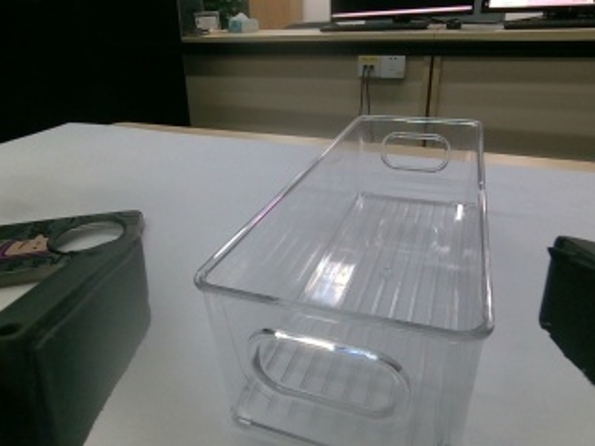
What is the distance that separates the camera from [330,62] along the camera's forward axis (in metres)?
1.53

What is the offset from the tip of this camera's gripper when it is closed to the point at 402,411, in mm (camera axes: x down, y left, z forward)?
(57, -24, 22)

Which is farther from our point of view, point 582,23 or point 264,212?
point 582,23

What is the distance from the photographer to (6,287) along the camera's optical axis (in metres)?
0.27

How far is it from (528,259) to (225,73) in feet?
5.39

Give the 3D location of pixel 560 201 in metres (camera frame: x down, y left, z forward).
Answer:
(-0.019, -0.229, 0.345)

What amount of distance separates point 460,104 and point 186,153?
1236 millimetres

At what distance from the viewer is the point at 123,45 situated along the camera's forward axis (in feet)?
4.58

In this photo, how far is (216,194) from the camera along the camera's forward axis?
0.40 metres

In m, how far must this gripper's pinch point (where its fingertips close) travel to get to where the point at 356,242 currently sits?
0.19

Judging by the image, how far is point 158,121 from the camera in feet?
4.95

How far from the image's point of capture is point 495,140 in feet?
4.80

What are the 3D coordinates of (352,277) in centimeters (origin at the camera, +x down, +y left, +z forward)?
(3.6, -3.6, 26.5)

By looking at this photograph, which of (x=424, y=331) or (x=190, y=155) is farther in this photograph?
(x=190, y=155)

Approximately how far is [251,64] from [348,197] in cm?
146.9

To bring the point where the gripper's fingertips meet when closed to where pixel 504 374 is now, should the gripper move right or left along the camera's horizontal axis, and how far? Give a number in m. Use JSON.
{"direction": "right", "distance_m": 0.089}

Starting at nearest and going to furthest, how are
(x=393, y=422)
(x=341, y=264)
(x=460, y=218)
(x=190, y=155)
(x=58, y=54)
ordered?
(x=393, y=422)
(x=341, y=264)
(x=460, y=218)
(x=190, y=155)
(x=58, y=54)

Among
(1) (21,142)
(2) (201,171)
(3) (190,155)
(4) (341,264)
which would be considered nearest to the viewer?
(4) (341,264)

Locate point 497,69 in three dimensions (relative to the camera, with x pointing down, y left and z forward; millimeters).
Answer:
(-523, -681, 1353)

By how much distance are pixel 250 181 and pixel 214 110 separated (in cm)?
150.4

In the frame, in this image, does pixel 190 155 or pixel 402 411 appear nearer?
pixel 402 411

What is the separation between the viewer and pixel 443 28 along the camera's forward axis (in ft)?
4.86

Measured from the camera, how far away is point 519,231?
1.008ft

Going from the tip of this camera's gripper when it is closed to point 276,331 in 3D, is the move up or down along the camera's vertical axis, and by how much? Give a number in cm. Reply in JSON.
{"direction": "down", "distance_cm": 3.0}

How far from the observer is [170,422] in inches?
6.99

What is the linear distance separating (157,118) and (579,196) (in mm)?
1432

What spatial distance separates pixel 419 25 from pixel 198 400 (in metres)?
1.78
